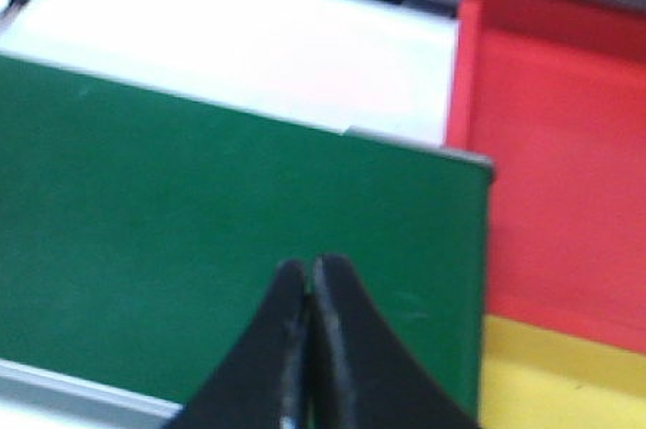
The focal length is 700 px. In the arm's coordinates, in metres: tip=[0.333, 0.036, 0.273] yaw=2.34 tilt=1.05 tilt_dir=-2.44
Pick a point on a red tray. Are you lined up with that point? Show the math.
Red tray: pixel (622, 123)
Going straight down, the gripper lands: below the image
Error right in the image ≈ 0.230 m
Error up in the image ≈ 0.255 m
Image right, in the arm's axes = (cos(yaw), sin(yaw)) = (cos(2.34), sin(2.34)) = (-0.696, 0.718)
Image up, in the arm's axes = (-sin(yaw), cos(yaw)) = (-0.718, -0.696)
Move = error right · image right + error up · image up = 0.230 · (-0.696, 0.718) + 0.255 · (-0.718, -0.696) = (-0.343, -0.012) m
Target = tip + move = (0.333, 0.036) + (-0.343, -0.012) = (-0.010, 0.024) m
Distance to move = √((-0.343)² + (-0.012)²) = 0.343 m
Lined up (within 0.02 m)? 0.343 ≥ 0.02, so no
